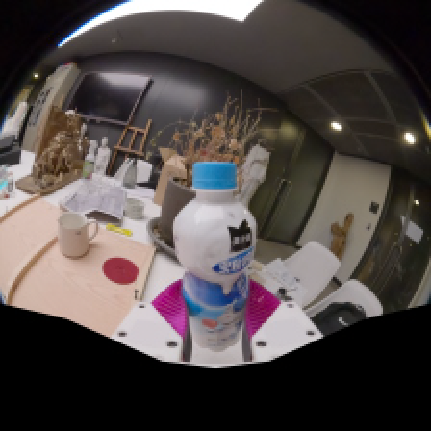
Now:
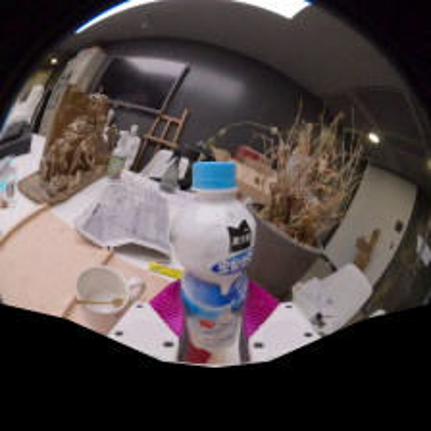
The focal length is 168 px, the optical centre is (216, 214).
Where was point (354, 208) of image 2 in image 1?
[324, 197]
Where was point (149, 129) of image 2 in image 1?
[117, 140]
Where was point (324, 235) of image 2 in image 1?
[296, 226]
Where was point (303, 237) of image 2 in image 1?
hidden
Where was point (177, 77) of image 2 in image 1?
[142, 90]
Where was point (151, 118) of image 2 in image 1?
[119, 130]
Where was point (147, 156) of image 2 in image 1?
[116, 165]
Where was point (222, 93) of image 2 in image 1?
[182, 101]
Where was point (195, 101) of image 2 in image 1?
[158, 110]
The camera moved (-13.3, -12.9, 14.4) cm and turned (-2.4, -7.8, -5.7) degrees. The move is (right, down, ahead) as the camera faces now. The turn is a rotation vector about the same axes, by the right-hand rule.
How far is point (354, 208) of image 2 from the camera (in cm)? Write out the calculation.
Match in image 1: (324, 197)
Lens distortion: too large to triangulate
Depth ≈ 286.4 cm
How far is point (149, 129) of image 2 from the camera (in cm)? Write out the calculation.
Match in image 1: (117, 140)
Lens distortion: too large to triangulate
Depth ≈ 202.6 cm
